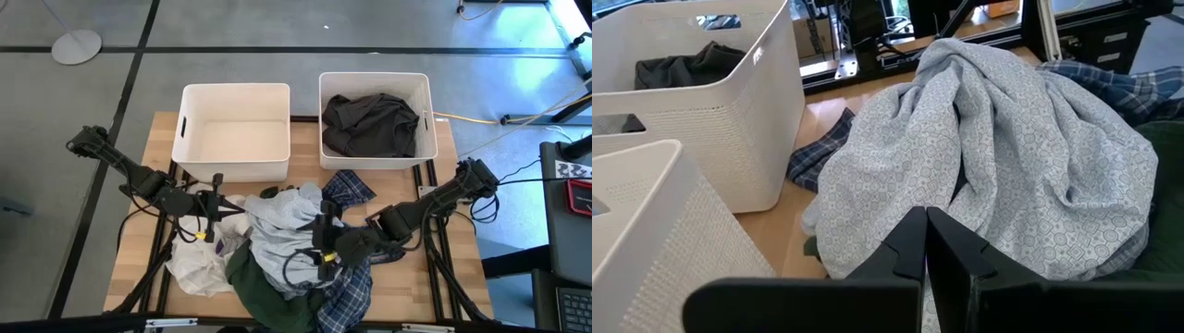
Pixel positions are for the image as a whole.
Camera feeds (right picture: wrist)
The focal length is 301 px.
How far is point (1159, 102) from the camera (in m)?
0.332
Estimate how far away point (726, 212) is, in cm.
25.1
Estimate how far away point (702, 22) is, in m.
0.584
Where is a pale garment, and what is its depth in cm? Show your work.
Position in the image: (1009, 158)
Edge pixels: (829, 157), (1157, 161)
Apparent size = sqrt((1157 - 829)^2 + (161 - 157)^2) = 328 px
Real size ≈ 24.6 cm
Distance = focal length * real size / apparent size = 301 * 24.6 / 328 = 22.6 cm
